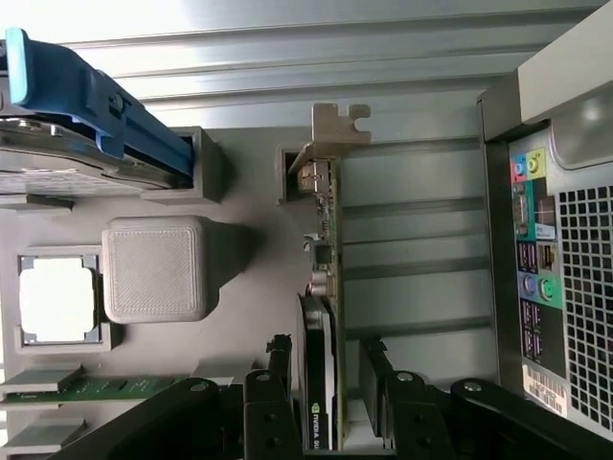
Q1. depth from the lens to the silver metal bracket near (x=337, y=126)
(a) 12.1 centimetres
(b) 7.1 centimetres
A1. a

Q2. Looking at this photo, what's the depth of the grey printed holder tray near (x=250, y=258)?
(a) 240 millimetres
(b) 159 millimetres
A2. a

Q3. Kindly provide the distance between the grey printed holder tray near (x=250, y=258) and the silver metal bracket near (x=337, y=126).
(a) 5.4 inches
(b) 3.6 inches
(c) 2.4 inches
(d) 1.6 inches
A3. a

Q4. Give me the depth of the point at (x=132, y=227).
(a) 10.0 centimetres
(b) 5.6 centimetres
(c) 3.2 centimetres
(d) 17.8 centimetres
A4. a

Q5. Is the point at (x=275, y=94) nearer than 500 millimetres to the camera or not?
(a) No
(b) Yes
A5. b

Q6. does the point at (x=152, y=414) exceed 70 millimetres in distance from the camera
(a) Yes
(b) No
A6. a

